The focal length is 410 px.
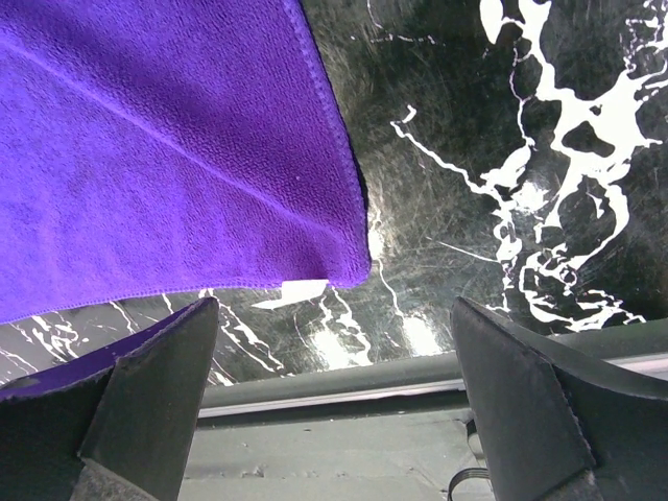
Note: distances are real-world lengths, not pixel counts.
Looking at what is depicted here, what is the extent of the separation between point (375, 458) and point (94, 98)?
0.267 meters

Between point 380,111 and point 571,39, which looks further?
point 380,111

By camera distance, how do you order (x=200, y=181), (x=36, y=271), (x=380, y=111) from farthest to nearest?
(x=36, y=271) → (x=200, y=181) → (x=380, y=111)

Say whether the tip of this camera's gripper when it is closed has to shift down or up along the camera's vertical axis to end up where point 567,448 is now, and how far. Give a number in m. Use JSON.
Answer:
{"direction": "down", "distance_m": 0.017}

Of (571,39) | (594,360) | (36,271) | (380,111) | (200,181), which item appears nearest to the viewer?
(594,360)

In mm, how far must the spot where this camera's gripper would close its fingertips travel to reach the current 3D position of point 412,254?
54

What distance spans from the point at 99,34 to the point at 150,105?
0.035 meters

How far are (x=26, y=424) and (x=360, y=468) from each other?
273mm

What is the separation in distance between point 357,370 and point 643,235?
0.155m

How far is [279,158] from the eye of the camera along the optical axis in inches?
6.49

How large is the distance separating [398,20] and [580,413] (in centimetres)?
12.6

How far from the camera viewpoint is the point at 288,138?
0.164 meters

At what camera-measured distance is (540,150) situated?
147mm

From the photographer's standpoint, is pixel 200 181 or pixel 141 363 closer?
pixel 141 363

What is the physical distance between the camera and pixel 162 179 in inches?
7.65

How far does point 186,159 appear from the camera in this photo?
0.604 ft

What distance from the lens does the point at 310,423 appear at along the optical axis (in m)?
0.280

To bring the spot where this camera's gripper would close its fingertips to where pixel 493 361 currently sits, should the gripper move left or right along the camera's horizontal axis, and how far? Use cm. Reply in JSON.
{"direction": "right", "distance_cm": 4.4}

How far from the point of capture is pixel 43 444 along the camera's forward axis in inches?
2.44

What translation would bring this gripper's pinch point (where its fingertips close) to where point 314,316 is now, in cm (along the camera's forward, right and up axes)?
(7.3, -1.1, -1.4)

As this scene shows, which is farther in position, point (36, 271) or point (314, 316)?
point (36, 271)

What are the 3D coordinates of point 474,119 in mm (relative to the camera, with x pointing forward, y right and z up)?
(146, 49, 49)

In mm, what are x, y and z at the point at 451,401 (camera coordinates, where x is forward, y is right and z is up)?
(237, 66, -85)

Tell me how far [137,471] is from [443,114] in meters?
0.142

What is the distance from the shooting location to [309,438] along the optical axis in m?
0.290

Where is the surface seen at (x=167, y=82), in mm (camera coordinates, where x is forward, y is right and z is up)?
(162, -68, 69)

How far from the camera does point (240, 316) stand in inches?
9.33
